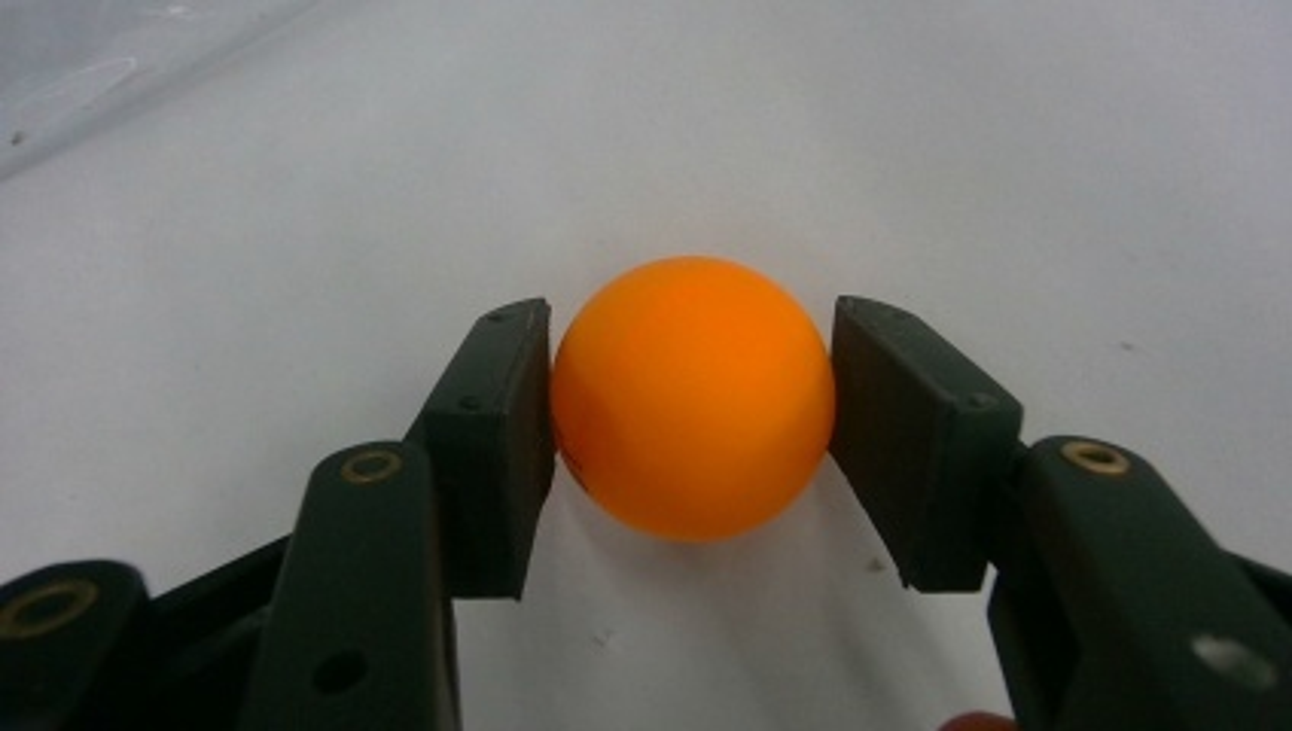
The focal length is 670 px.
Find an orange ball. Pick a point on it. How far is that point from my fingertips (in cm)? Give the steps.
Where the fingertips would meet: pixel (697, 403), depth ≈ 11.2 cm
Orange ball: pixel (693, 376), depth ≈ 8.3 cm
Ahead = object depth − fingertip depth = 8.3 − 11.2 = -2.9 cm
Right of the fingertips ≈ -0.3 cm
Down from the fingertips ≈ -0.5 cm
Distance = √(ahead² + right² + down²) = √((-2.9)² + (-0.3)² + (-0.5)²) = 3.0 cm
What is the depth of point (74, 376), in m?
0.121
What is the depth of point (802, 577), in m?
0.111
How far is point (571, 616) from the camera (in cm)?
11.0
